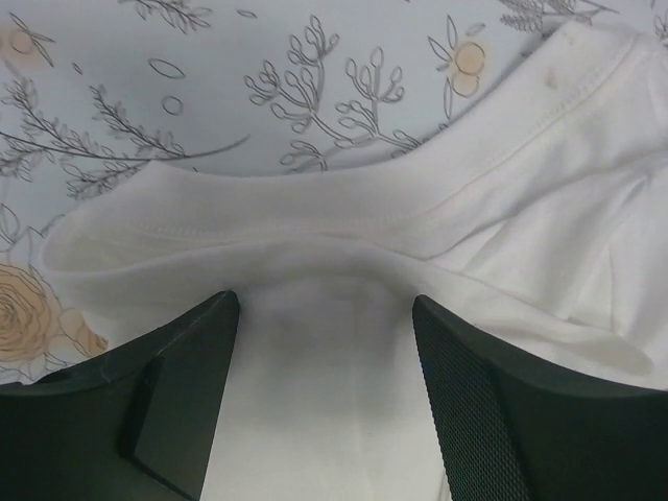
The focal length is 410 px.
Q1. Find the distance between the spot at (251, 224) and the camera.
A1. Roughly 14.5 cm.

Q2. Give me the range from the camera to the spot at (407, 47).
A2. Roughly 13.6 cm.

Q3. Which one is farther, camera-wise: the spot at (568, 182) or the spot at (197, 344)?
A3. The spot at (568, 182).

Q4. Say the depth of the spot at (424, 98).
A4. Roughly 14.1 cm.

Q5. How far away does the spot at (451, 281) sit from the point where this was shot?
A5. Roughly 15.6 cm.

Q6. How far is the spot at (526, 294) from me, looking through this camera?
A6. Roughly 16.2 cm.

